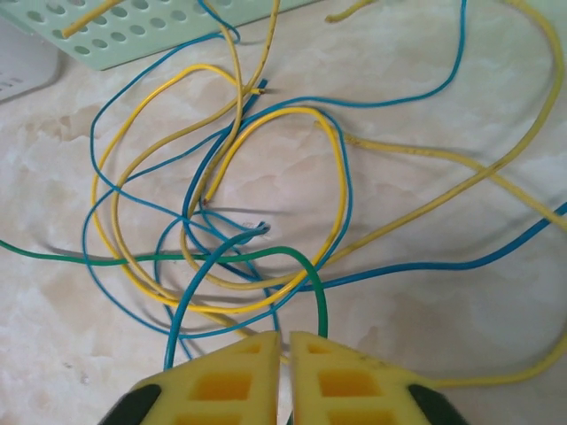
For a grab at the centre of this view, which way would the grab be too far relative to the white basket seen at column 28, row 57, left or right? Answer in JSON. Answer: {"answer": "right"}
Would a small pan to the left move the pale mint perforated plastic basket seen at column 136, row 28 closer to the edge of the picture? Answer in JSON. Answer: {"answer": "no"}
